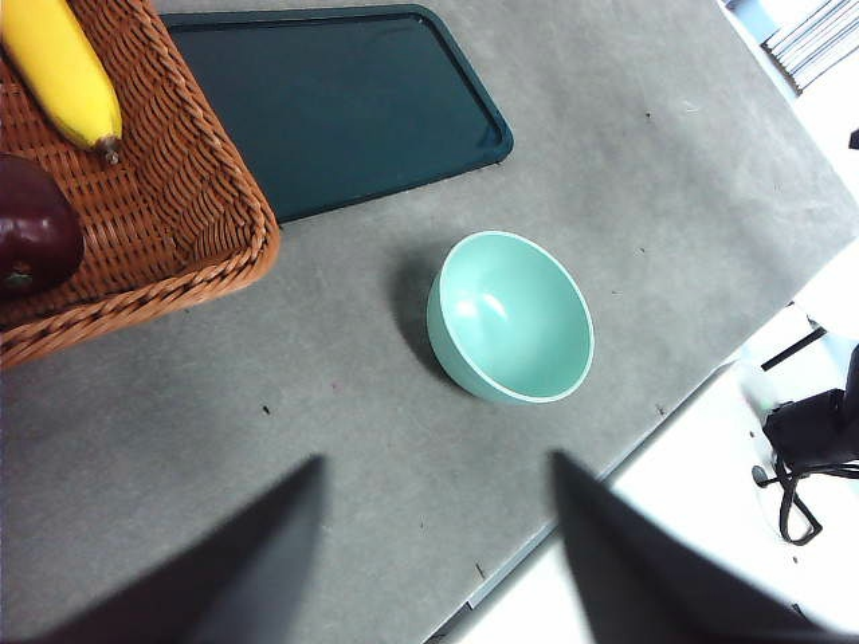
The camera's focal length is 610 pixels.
Tell me how much farther the gripper must advance to line up with the yellow banana @ (46, 43).
A) 81 millimetres
B) 139 millimetres
C) 236 millimetres
D) 403 millimetres
Answer: C
My fingers vs the dark tray @ (359, 103): how far apart, left to right?
A) 63 millimetres to the right
B) 63 millimetres to the left
Answer: B
Shift the hand to face the yellow banana @ (46, 43): how much over and up or down?
A) 202 millimetres to the right / 96 millimetres down
B) 202 millimetres to the left / 96 millimetres down
C) 202 millimetres to the right / 96 millimetres up
D) 202 millimetres to the left / 96 millimetres up
Answer: D
What advance is still needed to bring the fingertips level with the dark tray @ (359, 103)?
A) 394 millimetres
B) 217 millimetres
Answer: A
How far does the wicker basket @ (180, 228) sit from the gripper fingertips?
A) 177 millimetres
B) 113 millimetres
C) 276 millimetres
Answer: C
What's the approach distance from the fingertips to the teal bowl @ (508, 315)?
A) 320 millimetres
B) 68 millimetres
C) 148 millimetres
D) 31 millimetres
Answer: A
how much to nudge the hand left or right for the teal bowl @ (508, 315)
A) 50 millimetres to the left
B) 50 millimetres to the right
Answer: B
